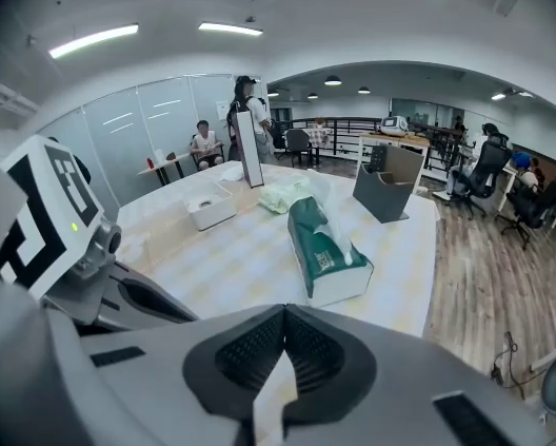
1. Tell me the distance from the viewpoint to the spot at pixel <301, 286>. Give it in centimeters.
23.9
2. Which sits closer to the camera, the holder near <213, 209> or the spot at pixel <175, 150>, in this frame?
holder near <213, 209>
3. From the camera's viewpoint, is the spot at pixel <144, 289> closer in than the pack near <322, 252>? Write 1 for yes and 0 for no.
1
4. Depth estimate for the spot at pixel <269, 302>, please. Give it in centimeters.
22.4
